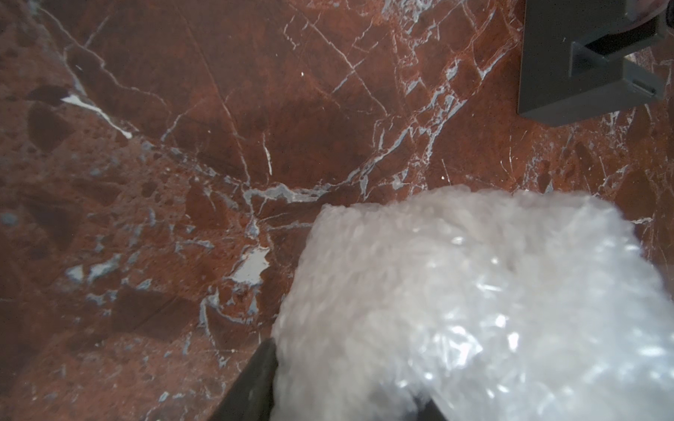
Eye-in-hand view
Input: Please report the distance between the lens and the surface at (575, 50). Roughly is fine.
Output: 17 cm.
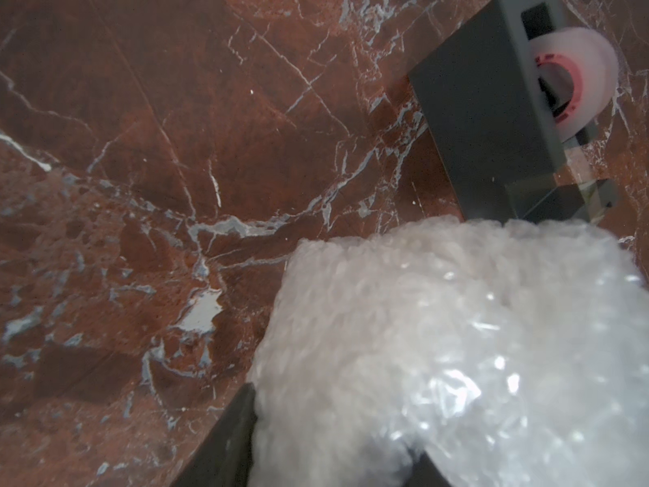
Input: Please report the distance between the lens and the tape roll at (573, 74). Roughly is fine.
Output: 13 cm.
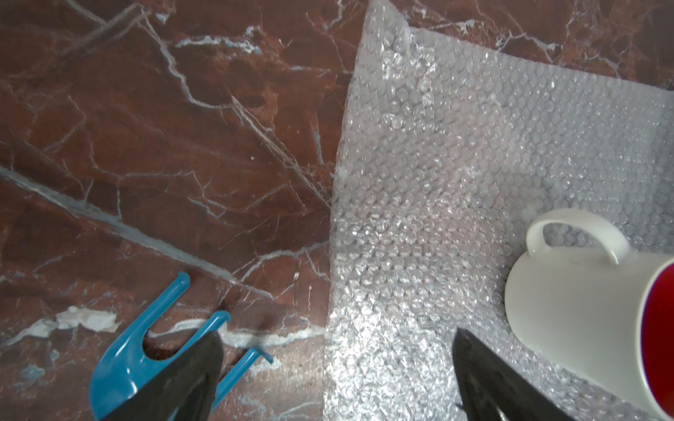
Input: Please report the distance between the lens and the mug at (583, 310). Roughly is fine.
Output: 14 cm.
